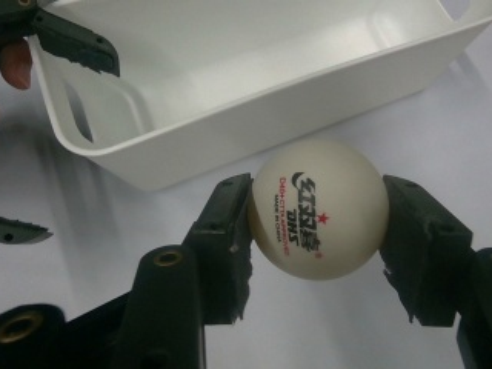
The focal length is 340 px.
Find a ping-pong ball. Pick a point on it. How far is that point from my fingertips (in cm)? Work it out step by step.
Where the fingertips would meet: pixel (308, 203), depth ~ 11.2 cm
Ping-pong ball: pixel (317, 202), depth ~ 8.0 cm
Ahead = object depth - fingertip depth = 8.0 - 11.2 = -3.2 cm
Right of the fingertips ~ 0.0 cm
Down from the fingertips ~ -0.2 cm
Straight-line distance = sqrt(ahead**2 + right**2 + down**2) = sqrt((-3.2)**2 + 0.0**2 + (-0.2)**2) = 3.2 cm
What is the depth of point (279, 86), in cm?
17.8
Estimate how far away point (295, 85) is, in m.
0.181
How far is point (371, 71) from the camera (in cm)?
20.6
